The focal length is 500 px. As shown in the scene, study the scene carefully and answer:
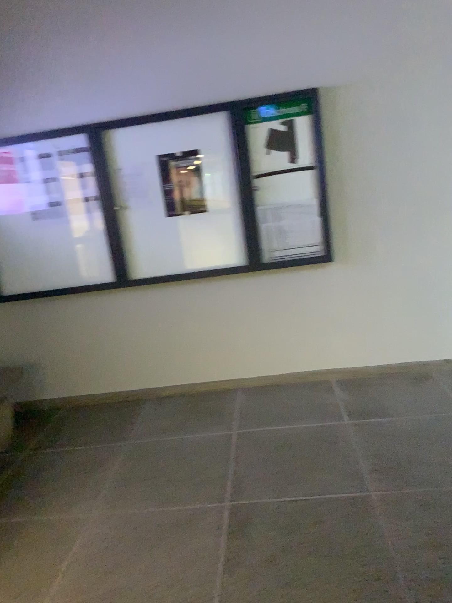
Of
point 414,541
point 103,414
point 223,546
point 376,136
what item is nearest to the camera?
point 414,541

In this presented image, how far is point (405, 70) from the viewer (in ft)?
10.4

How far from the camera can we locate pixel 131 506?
8.05ft

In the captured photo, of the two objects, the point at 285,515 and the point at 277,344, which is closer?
the point at 285,515

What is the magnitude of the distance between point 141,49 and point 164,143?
0.60 meters

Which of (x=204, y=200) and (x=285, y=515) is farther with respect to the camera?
(x=204, y=200)

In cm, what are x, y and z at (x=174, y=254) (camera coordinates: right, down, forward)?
(-36, -29, 354)

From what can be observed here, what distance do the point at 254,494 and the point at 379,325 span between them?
166cm

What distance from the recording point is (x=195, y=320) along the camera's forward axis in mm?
3643

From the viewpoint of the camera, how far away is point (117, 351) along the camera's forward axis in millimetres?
3732

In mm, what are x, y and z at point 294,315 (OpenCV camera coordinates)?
(497, 149, 3580)

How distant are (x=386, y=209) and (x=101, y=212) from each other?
1951 millimetres

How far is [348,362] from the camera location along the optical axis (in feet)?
11.9

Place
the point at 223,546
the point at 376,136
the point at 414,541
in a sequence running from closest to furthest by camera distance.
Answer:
the point at 414,541, the point at 223,546, the point at 376,136

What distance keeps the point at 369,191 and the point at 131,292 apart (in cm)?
180

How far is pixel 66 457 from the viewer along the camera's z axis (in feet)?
9.92

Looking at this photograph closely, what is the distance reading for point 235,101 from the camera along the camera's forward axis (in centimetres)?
328

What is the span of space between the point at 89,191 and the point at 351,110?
1.83 meters

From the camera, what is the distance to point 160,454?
2.91 metres

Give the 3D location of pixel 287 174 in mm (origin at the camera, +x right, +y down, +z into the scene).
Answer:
(418, -808, 3352)

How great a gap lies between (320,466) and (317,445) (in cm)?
21

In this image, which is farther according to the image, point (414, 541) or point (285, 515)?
point (285, 515)

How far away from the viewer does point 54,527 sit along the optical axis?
2.37 metres
